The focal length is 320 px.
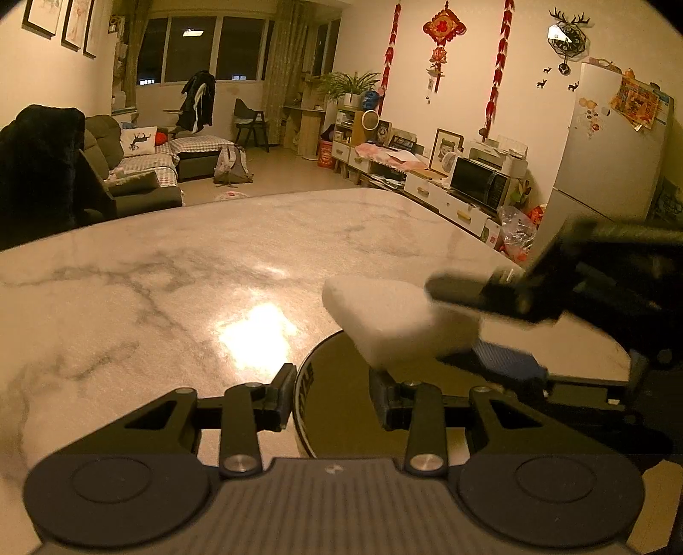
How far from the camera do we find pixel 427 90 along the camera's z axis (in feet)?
8.585

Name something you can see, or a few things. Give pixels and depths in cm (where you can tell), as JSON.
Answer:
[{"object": "sofa", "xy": [142, 174]}, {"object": "yellow bowl", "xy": [341, 410]}, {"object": "marble table", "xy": [170, 290], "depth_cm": 29.7}, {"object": "white sponge", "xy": [392, 319]}, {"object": "microwave", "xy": [477, 183], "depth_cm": 207.6}, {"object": "white fridge", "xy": [606, 144]}]

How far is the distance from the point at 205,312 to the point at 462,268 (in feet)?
1.113

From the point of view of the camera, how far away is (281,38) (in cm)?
350.1

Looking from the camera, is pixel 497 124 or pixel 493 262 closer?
pixel 493 262

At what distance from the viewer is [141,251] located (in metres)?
0.345

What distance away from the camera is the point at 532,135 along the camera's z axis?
1.978m

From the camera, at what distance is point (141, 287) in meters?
0.292

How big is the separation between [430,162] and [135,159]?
8.831ft

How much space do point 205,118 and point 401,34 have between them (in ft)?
8.026

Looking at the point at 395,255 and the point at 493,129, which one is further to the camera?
the point at 493,129

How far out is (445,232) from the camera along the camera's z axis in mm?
521

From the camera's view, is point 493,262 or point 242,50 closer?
point 493,262

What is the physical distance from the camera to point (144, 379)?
208 millimetres

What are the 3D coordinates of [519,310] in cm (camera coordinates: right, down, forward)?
(9.4, 0.5, 14.3)

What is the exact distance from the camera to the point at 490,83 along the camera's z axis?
2090 millimetres

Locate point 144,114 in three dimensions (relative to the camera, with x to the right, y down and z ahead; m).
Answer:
(-2.485, -2.407, 3.051)

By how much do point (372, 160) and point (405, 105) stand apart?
0.761 meters
